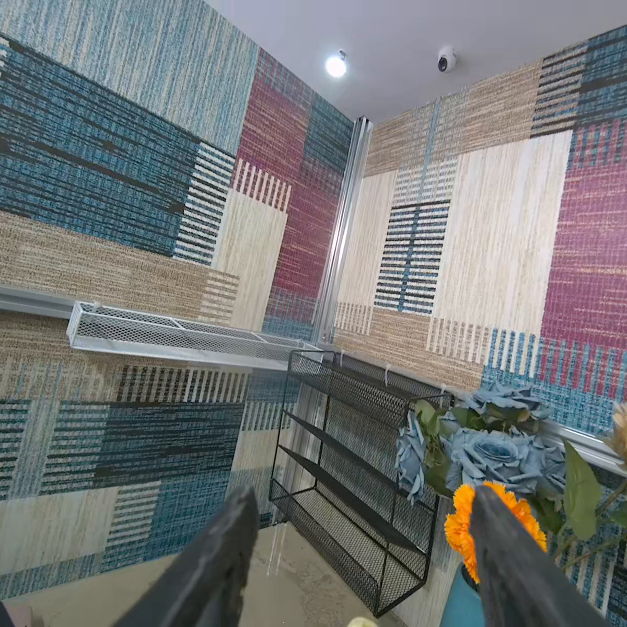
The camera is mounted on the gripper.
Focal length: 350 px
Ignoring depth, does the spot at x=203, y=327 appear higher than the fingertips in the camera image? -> Yes.
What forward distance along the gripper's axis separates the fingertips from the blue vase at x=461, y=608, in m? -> 0.145 m.
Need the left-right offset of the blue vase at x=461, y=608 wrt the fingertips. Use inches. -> 4.3 in to the right.
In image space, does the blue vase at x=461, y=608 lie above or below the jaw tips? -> Below.
